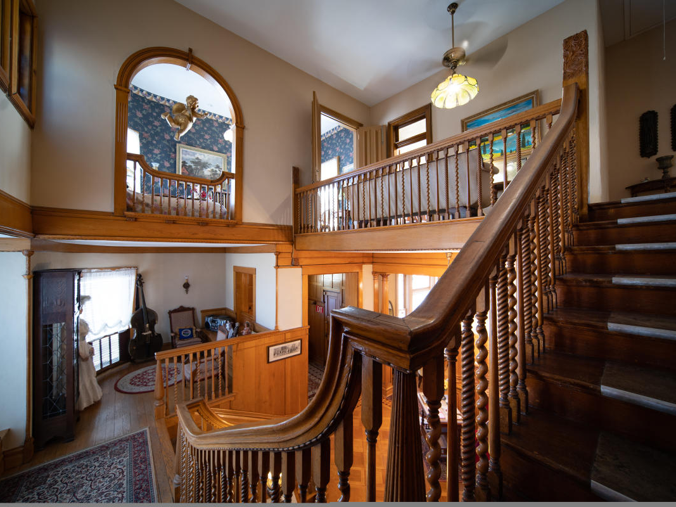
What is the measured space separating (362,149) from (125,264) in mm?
5312

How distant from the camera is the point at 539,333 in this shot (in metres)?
1.14

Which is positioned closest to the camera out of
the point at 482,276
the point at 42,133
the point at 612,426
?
the point at 482,276

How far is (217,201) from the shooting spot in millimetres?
3505

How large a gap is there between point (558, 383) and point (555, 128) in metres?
1.24

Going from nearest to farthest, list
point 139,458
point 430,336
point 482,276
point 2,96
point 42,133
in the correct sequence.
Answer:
point 430,336 → point 482,276 → point 2,96 → point 42,133 → point 139,458

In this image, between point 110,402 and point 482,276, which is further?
point 110,402

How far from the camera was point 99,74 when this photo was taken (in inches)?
108

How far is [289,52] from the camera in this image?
418cm

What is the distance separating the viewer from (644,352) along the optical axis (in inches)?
39.8

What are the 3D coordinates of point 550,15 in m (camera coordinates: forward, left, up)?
(3.40, -2.61, 2.94)

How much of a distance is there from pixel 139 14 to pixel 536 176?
441 centimetres

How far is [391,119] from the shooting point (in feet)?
17.1

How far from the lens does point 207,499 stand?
148 cm

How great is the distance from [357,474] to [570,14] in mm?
5947

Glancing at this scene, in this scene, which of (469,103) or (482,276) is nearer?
(482,276)

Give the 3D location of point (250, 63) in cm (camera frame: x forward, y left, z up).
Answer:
(392, 131, 280)

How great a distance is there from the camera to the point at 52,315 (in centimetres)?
295

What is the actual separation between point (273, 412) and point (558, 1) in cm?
659

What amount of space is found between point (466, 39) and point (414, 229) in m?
3.34

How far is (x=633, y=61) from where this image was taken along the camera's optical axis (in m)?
3.61

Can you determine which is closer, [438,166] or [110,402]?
[438,166]

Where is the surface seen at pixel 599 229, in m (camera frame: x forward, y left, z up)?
(1.69, -1.60, 0.15)
